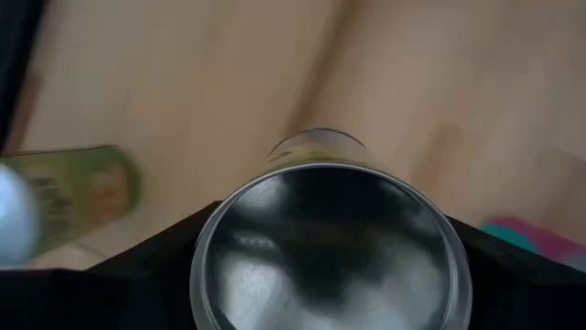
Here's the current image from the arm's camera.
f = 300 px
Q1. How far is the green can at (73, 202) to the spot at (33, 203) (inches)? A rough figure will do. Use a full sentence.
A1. The straight-line distance between the green can at (73, 202) and the spot at (33, 203) is 1 inch.

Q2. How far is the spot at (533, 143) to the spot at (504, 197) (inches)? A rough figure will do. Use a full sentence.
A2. The straight-line distance between the spot at (533, 143) and the spot at (504, 197) is 2 inches.

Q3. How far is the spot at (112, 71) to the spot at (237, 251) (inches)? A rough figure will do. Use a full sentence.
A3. The straight-line distance between the spot at (112, 71) and the spot at (237, 251) is 10 inches.

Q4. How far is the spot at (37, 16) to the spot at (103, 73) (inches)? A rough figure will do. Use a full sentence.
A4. The straight-line distance between the spot at (37, 16) and the spot at (103, 73) is 3 inches.

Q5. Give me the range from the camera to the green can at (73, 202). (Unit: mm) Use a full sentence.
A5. In camera coordinates, the green can at (73, 202) has a depth of 170 millimetres.

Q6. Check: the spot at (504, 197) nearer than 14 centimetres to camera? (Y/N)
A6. N

